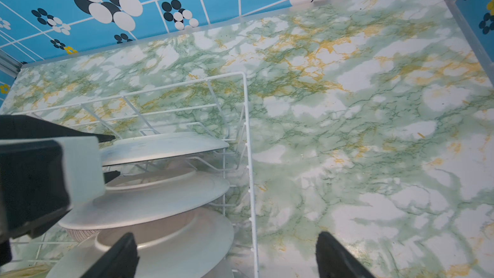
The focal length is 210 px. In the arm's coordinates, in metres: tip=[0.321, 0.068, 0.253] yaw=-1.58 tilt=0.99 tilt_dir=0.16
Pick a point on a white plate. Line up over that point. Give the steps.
White plate: pixel (178, 257)
Spot straight below the gripper: (256, 244)
Error right in the image: about -0.071 m
Error up in the image: about -0.010 m
Image right, in the arm's axes = (cos(yaw), sin(yaw)) = (cos(-1.58), sin(-1.58)) = (-0.009, -1.000)
Image up, in the arm's axes = (-sin(yaw), cos(yaw)) = (1.000, -0.009)
Move = error right * image right + error up * image up = -0.071 * (-0.009, -1.000) + (-0.010) * (1.000, -0.009) = (-0.009, 0.071) m
Goal = tip + move = (0.321, 0.068) + (-0.009, 0.071) = (0.312, 0.139) m
Length of the move = sqrt((-0.009)^2 + 0.071^2) = 0.072 m
Already lined up (within 0.02 m)? 0.072 >= 0.02, so no
